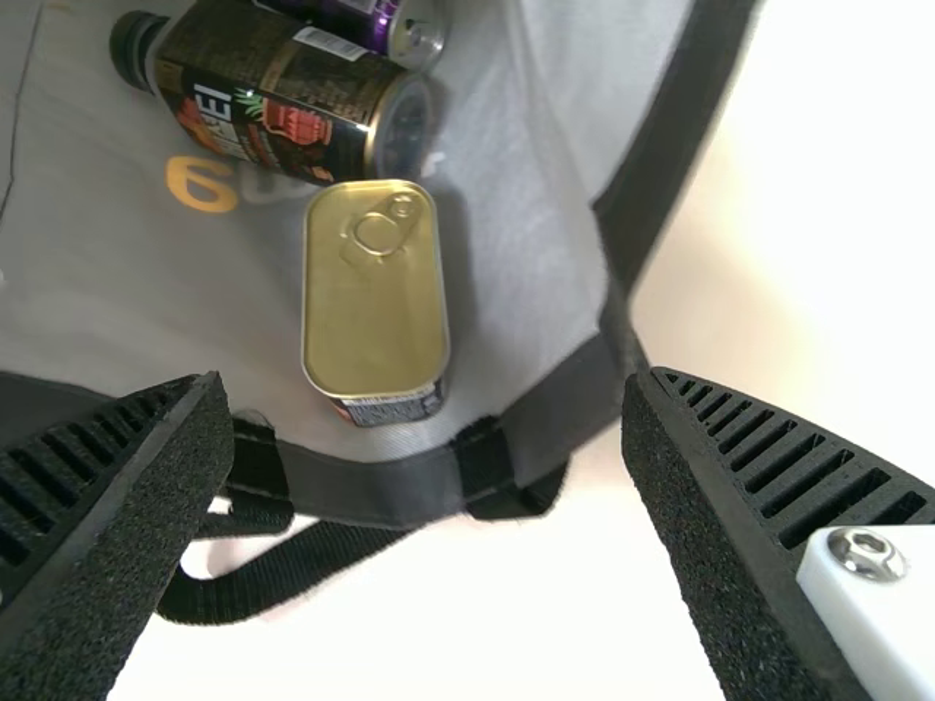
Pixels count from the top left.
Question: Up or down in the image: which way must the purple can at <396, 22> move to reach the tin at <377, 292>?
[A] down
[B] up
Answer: [A]

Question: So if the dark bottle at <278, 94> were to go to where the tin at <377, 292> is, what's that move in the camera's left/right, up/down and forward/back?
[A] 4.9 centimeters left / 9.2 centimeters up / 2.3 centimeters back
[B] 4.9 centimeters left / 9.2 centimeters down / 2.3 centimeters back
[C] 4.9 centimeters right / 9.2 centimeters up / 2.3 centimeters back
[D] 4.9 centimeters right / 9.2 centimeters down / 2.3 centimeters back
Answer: [D]

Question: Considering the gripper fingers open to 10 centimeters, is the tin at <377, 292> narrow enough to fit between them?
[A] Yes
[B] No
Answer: [A]

